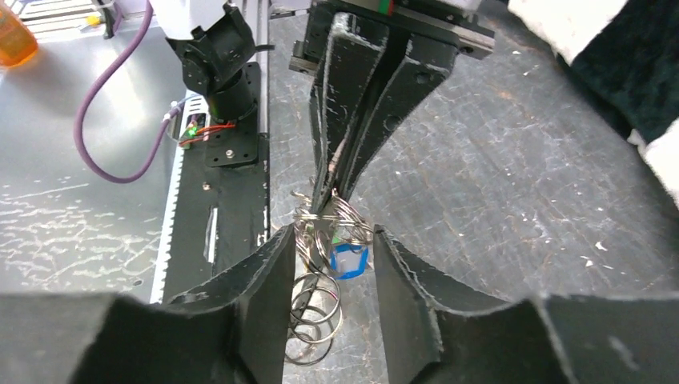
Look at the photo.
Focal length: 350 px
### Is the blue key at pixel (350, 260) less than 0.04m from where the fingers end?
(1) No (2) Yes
1

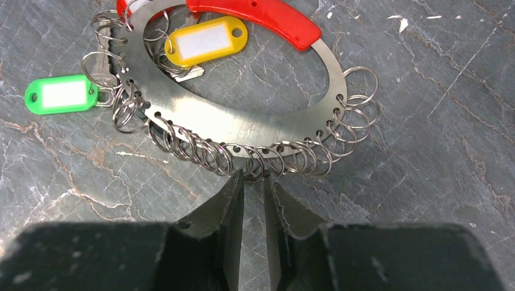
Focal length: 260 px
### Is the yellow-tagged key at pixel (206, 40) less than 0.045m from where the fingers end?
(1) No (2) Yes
1

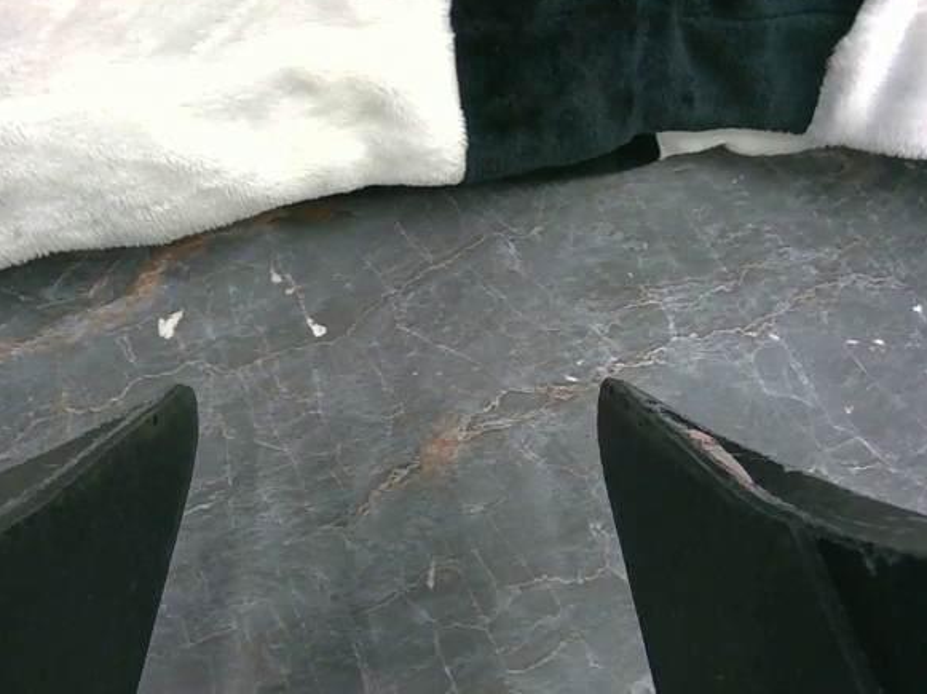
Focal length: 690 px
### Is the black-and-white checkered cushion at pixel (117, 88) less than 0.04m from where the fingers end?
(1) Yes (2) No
2

